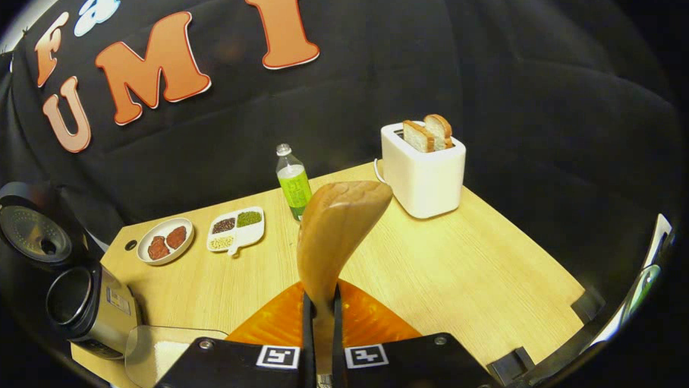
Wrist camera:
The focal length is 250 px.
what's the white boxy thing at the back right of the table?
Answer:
It's a toaster with slices of bread sticking out of the top.
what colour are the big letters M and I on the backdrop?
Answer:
orange
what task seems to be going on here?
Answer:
The gripper is holding a wooden utensil over a table set with food items, probably for a kitchen or cooking task.
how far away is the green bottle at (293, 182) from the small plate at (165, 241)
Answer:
44.5 cm
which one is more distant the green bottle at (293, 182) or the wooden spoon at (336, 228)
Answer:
the green bottle
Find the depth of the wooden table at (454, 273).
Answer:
35.9 cm
